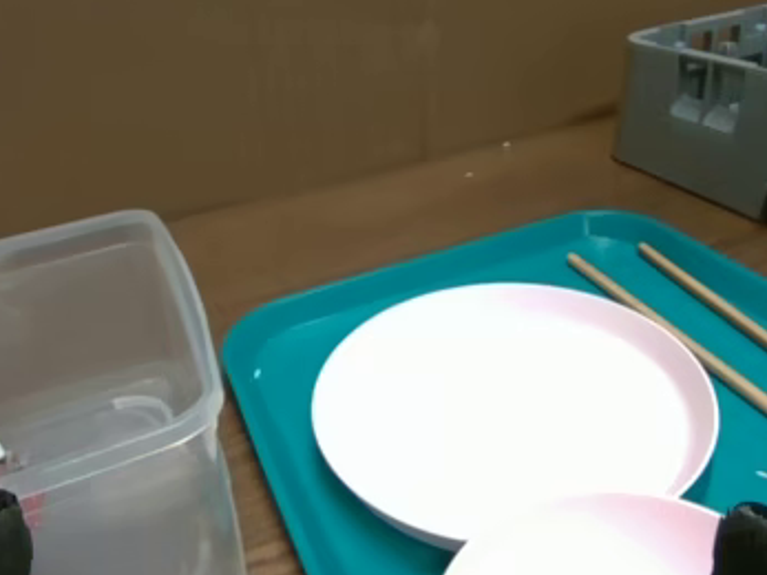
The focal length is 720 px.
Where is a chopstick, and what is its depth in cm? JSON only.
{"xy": [750, 390], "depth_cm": 34.4}
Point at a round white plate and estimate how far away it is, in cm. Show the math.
Pixel: (513, 399)
Edge pixels: (320, 449), (695, 360)
Size in the image = √((695 - 320)² + (449 - 360)²) = 385 px
Real size ≈ 18.4 cm
Distance = focal length × real size / size in the image = 720 × 18.4 / 385 = 34.4 cm
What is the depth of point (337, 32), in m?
0.59
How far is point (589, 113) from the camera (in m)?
0.71
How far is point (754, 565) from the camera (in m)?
0.09
